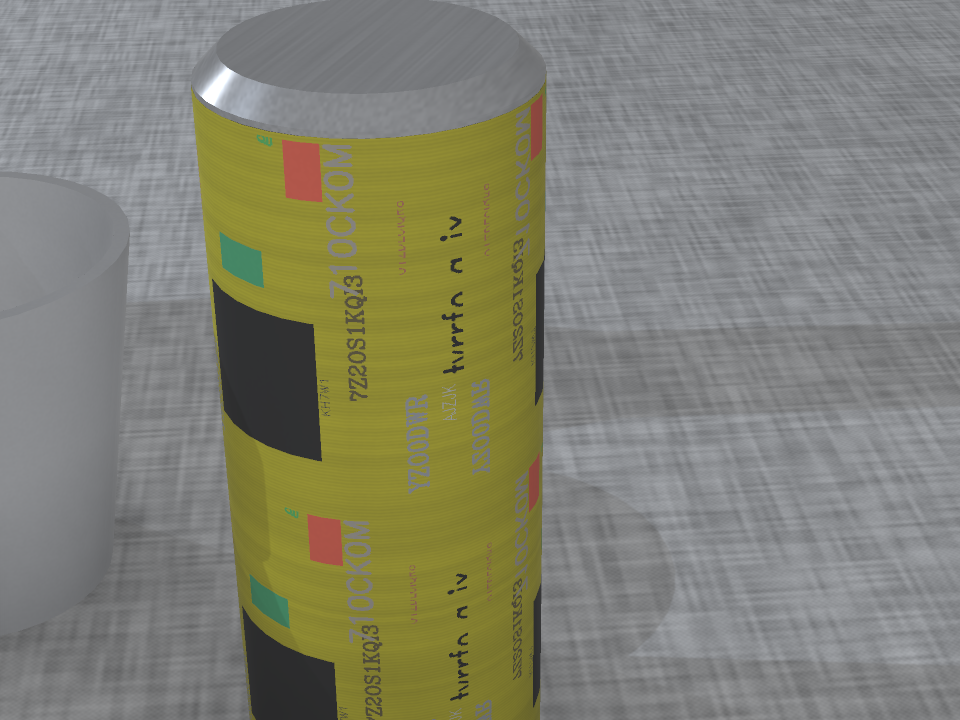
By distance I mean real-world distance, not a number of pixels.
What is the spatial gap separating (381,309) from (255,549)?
5.4cm

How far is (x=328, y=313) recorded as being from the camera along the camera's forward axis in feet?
0.821

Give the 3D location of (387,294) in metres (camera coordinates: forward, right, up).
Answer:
(0.248, -0.013, 0.009)

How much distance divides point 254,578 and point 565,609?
0.299ft

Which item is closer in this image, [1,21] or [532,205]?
[532,205]

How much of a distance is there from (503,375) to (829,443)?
169mm

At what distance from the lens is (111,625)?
35.3 cm

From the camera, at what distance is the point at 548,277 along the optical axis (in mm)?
493

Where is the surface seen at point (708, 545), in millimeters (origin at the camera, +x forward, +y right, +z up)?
(376, 50, -40)

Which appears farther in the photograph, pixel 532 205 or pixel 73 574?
pixel 73 574

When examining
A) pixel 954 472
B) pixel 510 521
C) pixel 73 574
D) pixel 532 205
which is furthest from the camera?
pixel 954 472

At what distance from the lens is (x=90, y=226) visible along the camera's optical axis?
1.176ft

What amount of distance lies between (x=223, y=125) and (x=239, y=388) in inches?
1.72

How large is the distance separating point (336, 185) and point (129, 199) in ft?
1.048

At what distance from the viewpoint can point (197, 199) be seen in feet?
1.788

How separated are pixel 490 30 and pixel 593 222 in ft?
0.876

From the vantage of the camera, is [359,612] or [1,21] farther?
[1,21]

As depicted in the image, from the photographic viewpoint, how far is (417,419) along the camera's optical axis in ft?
0.850

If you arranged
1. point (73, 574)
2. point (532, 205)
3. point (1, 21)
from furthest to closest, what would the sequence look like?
point (1, 21) > point (73, 574) > point (532, 205)

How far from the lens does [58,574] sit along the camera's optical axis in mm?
350

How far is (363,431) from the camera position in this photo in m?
0.259

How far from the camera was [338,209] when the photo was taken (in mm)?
242

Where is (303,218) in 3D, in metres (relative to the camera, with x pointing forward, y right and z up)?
(0.244, -0.025, 0.020)
